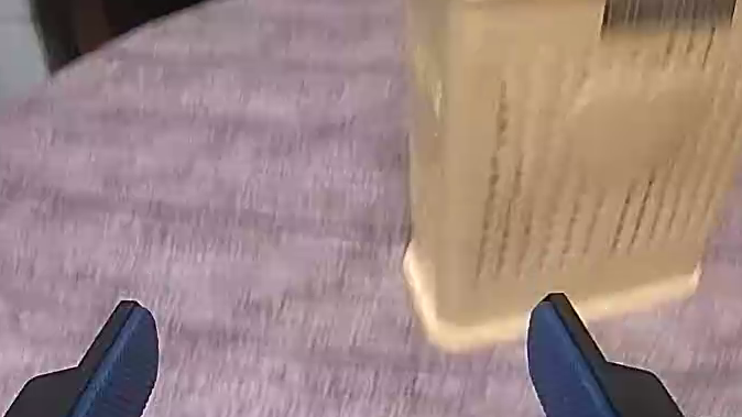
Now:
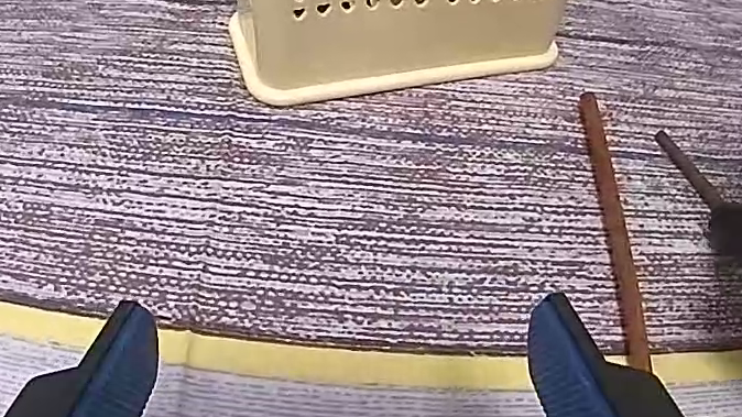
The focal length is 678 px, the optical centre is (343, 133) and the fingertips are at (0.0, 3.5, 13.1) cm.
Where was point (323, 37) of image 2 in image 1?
[497, 291]
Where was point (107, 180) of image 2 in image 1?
out of view
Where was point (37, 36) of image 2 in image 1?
[220, 266]
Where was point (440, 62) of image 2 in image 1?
[597, 298]
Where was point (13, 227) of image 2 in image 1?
out of view
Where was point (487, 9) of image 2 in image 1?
[642, 255]
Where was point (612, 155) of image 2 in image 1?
out of view
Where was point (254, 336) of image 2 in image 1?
out of view
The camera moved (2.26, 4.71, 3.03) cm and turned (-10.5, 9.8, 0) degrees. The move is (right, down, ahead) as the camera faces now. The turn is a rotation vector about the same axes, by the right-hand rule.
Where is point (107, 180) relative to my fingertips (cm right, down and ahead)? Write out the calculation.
Same point in image 1: out of view, so can't triangulate
Depth ≈ 21.4 cm
Right of the camera ≈ -7.8 cm
Down from the camera ≈ 1.6 cm
Offset = (right, down, depth) - fingertips = (-7.8, 1.6, 21.4) - (0.0, 3.5, 13.1) = (-7.8, -1.9, 8.3) cm
Between the fingers? no
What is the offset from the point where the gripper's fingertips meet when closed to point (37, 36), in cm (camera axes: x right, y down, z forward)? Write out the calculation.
Same point in image 1: (220, 266)
Lens distortion: too large to triangulate
Depth ≈ 26.9 cm
Right of the camera ≈ -13.2 cm
Down from the camera ≈ -4.2 cm
Offset = (right, down, depth) - fingertips = (-13.2, -4.2, 26.9) - (0.0, 3.5, 13.1) = (-13.2, -7.7, 13.8) cm
Between the fingers? no
